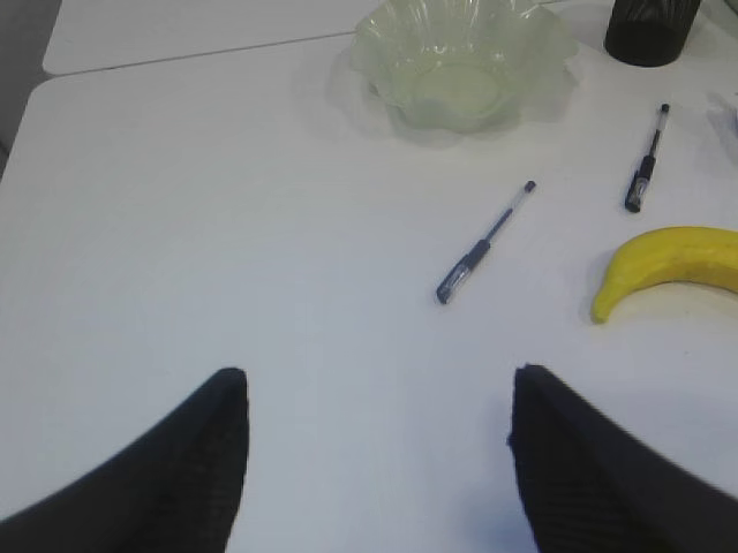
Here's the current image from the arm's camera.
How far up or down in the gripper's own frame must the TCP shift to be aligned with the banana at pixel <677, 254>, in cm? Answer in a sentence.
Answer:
Move the gripper 7.0 centimetres down.
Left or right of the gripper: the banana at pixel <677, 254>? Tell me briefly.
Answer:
Going by the photo, right.
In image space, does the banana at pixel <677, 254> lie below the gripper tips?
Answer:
No.
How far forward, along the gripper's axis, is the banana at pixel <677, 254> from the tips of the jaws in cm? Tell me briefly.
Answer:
Around 27.8 centimetres forward.
